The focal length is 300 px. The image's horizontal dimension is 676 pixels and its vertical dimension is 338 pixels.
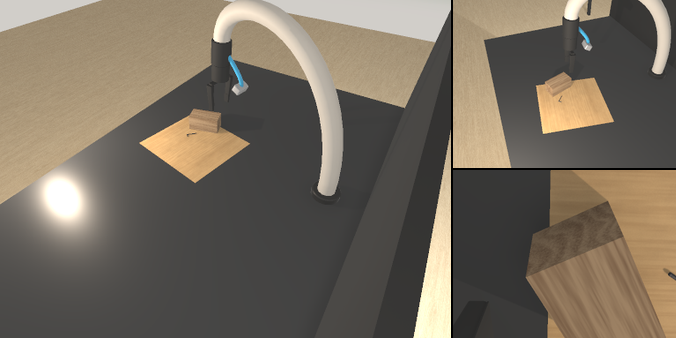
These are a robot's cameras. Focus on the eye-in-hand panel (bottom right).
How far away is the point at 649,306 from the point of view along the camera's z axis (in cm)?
17.9

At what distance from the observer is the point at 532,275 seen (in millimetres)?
166

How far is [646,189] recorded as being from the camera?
0.200 metres

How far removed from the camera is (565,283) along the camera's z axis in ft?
0.555

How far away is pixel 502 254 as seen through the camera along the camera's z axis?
8.81 inches

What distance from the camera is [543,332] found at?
26.4 centimetres

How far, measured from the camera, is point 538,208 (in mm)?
206
